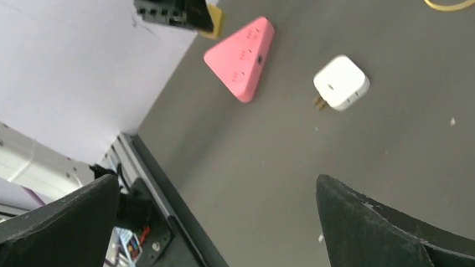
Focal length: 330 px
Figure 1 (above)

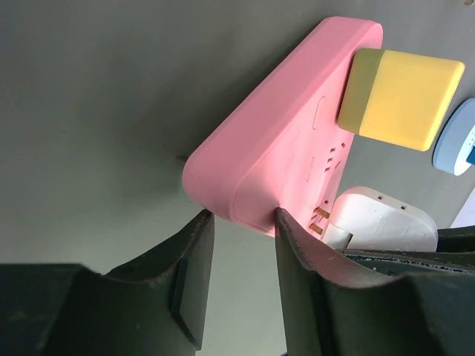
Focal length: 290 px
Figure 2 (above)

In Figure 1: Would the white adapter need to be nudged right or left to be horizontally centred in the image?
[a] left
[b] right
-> [a]
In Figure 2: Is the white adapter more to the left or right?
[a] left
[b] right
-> [b]
